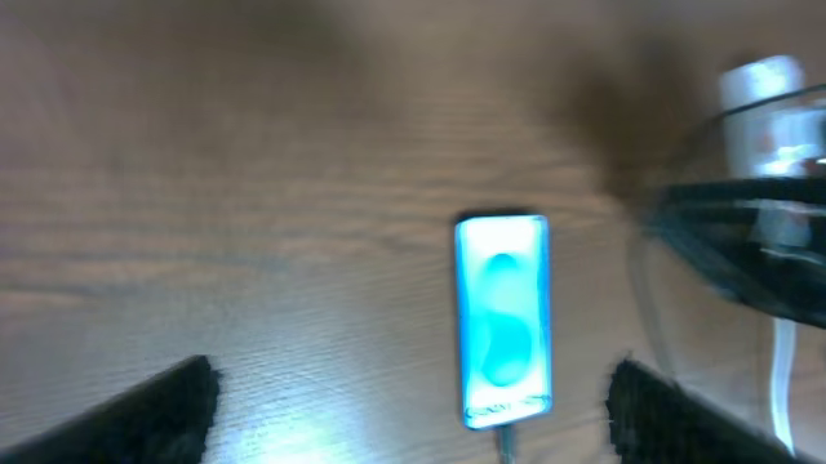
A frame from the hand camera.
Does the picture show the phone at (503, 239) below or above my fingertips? above
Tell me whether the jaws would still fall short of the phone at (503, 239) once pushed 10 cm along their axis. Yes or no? yes
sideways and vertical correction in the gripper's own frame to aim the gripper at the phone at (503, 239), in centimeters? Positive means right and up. [6.7, -7.2]
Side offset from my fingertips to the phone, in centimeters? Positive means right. 6.7
